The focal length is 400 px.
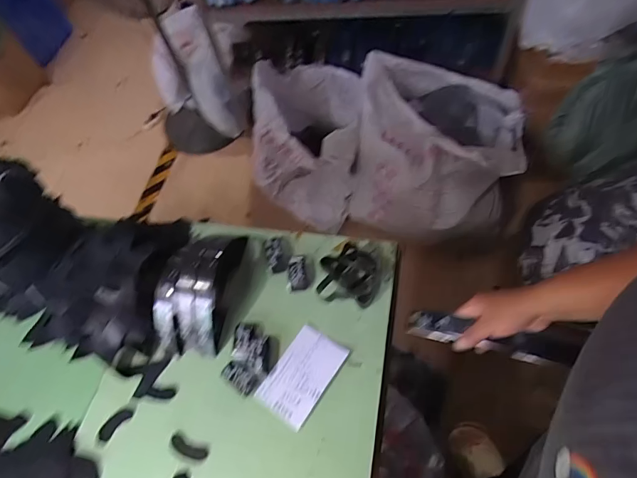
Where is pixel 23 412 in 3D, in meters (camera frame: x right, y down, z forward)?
(-0.548, 0.322, 0.756)

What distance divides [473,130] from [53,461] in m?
1.434

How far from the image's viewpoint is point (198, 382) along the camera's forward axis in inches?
28.81

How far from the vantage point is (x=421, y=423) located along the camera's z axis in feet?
2.630

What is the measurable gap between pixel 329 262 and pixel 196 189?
1381 mm

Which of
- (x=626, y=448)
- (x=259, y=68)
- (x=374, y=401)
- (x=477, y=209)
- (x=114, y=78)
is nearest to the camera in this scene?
(x=626, y=448)

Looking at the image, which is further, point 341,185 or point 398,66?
point 341,185

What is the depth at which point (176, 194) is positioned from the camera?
1986 millimetres

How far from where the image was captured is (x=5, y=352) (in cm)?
80.8

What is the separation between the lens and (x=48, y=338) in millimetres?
779

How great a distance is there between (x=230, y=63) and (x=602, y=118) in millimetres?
1318

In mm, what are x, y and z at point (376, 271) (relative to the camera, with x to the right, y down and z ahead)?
(112, 63, 774)

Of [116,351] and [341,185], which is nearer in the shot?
[116,351]

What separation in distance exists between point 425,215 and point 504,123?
41.1 centimetres

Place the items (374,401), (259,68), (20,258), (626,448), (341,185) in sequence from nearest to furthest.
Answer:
1. (626,448)
2. (374,401)
3. (20,258)
4. (259,68)
5. (341,185)

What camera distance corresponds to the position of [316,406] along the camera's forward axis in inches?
27.32

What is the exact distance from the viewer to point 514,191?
1.476 m

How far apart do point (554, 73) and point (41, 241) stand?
4.635ft

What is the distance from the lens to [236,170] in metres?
1.940

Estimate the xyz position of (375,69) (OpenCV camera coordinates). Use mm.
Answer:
(189, -562, 1328)

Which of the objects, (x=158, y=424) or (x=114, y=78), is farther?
(x=114, y=78)

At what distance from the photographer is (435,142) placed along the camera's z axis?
130.4cm

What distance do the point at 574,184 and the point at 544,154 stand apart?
0.144 meters
